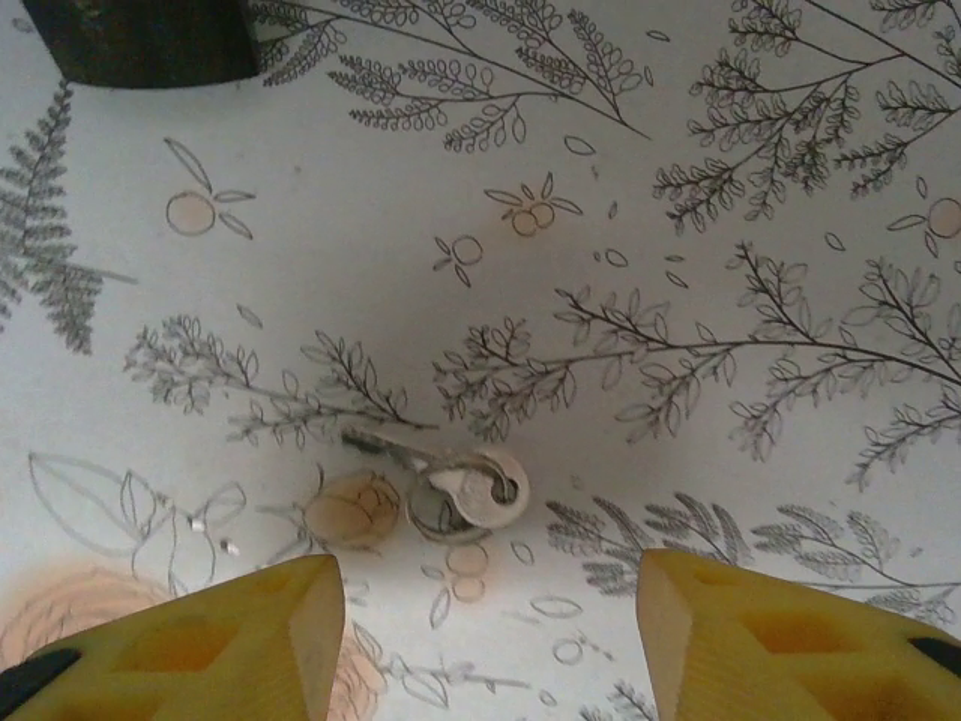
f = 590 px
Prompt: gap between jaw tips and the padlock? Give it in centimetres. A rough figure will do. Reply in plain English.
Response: 10 cm away.

